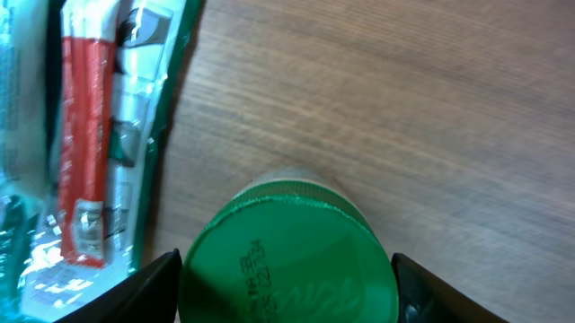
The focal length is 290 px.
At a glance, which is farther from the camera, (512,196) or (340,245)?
(512,196)

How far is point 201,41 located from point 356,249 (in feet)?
0.465

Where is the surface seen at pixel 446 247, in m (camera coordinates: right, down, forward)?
(0.092, 0.049, 0.164)

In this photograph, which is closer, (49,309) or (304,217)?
(304,217)

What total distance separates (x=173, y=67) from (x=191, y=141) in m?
0.042

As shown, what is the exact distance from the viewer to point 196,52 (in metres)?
0.165

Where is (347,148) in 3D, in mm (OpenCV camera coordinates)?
(35, -7, 164)

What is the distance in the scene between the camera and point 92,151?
0.494ft

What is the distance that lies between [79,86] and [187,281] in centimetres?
12.5

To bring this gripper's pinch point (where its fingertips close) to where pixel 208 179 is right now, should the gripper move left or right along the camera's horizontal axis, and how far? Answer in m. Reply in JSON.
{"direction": "left", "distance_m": 0.044}

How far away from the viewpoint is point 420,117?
0.524ft

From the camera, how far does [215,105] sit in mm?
167

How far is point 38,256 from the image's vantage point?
16.8cm

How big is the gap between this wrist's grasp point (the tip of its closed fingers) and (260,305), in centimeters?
1.5

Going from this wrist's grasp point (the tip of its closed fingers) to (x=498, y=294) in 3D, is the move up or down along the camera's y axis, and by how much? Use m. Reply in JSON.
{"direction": "down", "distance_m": 0.042}

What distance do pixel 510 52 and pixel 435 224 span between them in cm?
10.1

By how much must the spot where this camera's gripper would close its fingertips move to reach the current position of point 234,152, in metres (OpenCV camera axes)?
(-0.028, -0.039, 0.073)

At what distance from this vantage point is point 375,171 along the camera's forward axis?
0.537ft

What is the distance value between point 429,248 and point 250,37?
157mm

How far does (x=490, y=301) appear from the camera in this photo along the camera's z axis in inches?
6.49

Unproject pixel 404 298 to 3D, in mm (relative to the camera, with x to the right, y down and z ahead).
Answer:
(34, 39, 82)

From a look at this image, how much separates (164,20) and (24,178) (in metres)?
0.109

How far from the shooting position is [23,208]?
0.154 metres

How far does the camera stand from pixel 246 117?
16.6 cm

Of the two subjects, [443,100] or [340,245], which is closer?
[340,245]
